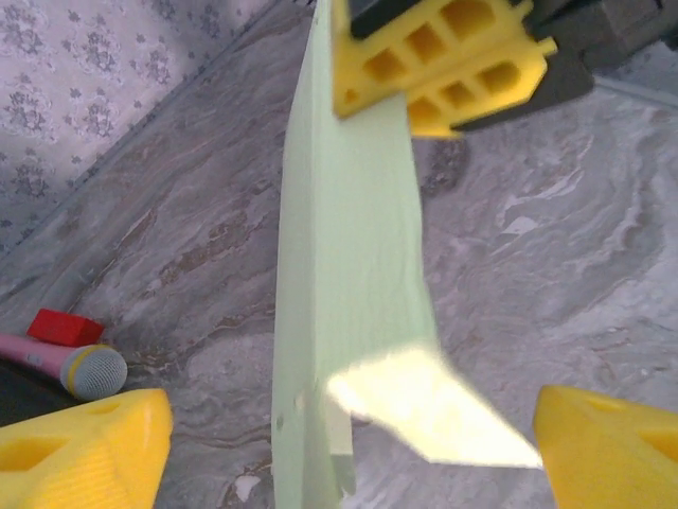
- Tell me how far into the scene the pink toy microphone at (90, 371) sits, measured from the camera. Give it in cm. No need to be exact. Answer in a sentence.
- The camera is separated from the pink toy microphone at (90, 371) by 37 centimetres.
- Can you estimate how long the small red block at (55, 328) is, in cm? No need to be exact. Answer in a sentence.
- Judging from the image, the small red block at (55, 328) is about 7 centimetres long.
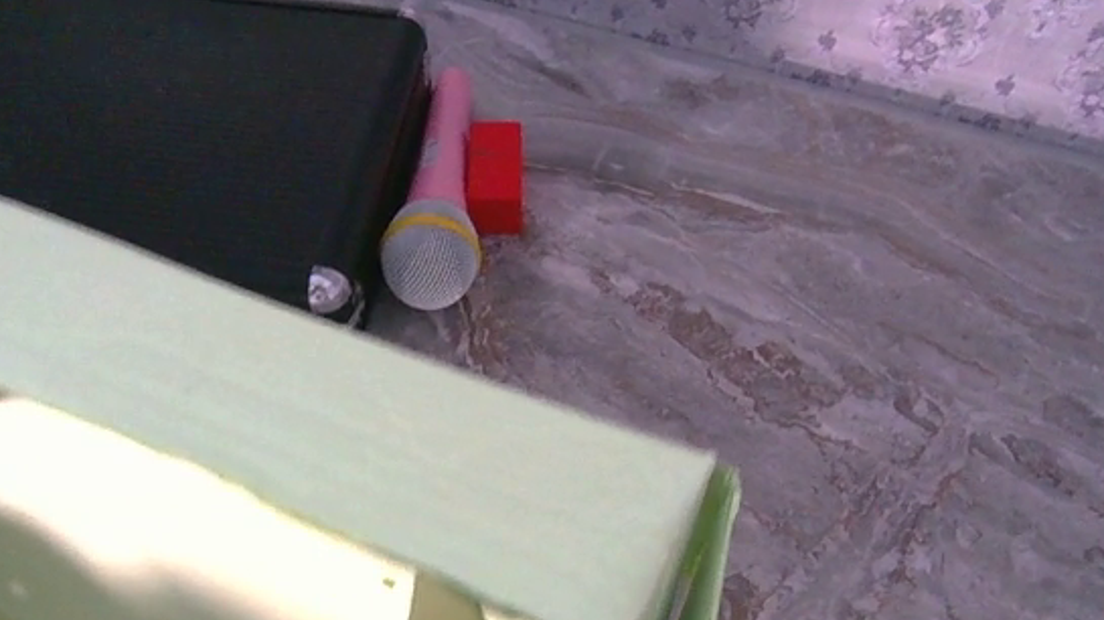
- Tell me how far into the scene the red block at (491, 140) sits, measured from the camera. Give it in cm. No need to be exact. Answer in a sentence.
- The camera is separated from the red block at (491, 140) by 45 centimetres.
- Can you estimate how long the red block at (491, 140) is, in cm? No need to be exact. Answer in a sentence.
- Judging from the image, the red block at (491, 140) is about 7 centimetres long.
